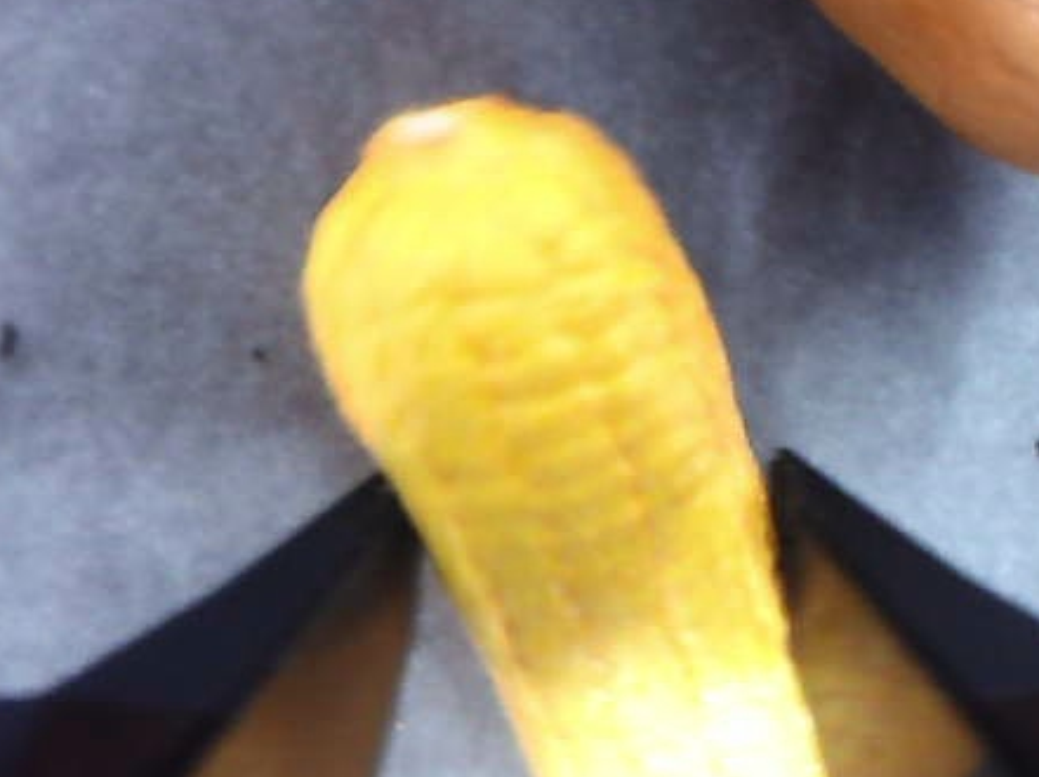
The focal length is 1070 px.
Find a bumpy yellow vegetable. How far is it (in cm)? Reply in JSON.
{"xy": [519, 344], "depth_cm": 10.4}
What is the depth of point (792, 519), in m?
0.118
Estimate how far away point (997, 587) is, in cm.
11.8
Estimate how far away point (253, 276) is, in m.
0.137
